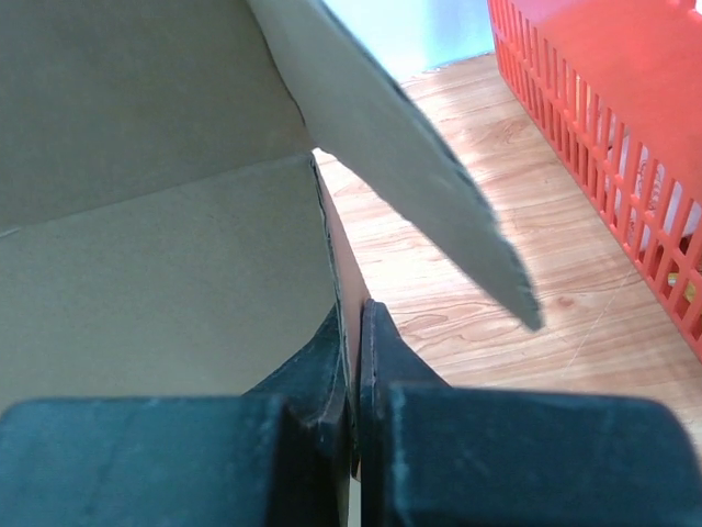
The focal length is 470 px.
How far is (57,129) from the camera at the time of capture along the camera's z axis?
5.36 inches

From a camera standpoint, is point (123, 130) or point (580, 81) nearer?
point (123, 130)

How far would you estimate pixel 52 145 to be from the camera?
0.139 m

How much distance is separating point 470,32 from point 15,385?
1.770ft

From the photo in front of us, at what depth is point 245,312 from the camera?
0.176 meters

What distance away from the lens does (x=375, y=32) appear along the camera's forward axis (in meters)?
0.527

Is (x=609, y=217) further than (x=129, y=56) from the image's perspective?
Yes

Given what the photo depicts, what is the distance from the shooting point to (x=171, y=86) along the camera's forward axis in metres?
0.130

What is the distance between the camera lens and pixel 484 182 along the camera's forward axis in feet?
1.333

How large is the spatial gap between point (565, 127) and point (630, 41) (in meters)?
0.130

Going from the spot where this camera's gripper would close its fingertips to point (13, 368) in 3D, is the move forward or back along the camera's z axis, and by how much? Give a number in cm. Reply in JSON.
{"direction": "forward", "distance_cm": 4.6}

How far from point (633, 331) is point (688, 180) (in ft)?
0.384

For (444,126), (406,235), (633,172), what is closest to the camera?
(633,172)

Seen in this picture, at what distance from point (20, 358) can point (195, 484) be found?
207 millimetres

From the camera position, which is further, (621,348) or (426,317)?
(426,317)

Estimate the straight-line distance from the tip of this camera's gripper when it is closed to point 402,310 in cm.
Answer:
20.3

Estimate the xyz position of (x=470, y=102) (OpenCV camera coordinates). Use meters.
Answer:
(0.122, -0.165, 0.480)

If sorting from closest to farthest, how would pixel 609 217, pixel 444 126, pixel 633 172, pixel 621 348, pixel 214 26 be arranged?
pixel 214 26 < pixel 633 172 < pixel 621 348 < pixel 609 217 < pixel 444 126

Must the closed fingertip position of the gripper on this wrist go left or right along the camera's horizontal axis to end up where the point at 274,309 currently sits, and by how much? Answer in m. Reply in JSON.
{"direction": "left", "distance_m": 0.024}

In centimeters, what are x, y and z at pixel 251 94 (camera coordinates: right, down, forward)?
(-2.8, -4.7, 13.2)

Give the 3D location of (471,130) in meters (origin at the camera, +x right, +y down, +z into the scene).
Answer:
(0.117, -0.129, 0.453)

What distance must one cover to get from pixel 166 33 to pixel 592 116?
263 mm

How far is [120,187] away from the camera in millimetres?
148

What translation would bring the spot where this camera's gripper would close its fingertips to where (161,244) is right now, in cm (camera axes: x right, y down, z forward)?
(-6.0, -2.4, 1.0)

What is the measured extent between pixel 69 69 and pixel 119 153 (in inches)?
0.99

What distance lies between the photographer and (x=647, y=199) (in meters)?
0.256

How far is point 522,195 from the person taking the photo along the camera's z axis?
0.385m
